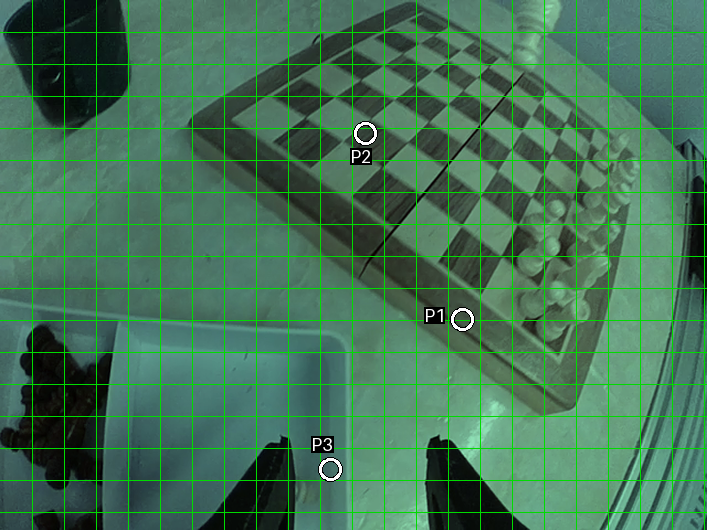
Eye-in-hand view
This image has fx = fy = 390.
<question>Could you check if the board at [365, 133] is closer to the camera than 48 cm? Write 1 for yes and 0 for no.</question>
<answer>1</answer>
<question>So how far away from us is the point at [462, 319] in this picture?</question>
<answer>about 19.4 cm</answer>
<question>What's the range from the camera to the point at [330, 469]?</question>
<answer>about 17.1 cm</answer>
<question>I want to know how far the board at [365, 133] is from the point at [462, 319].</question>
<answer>about 12.9 cm</answer>
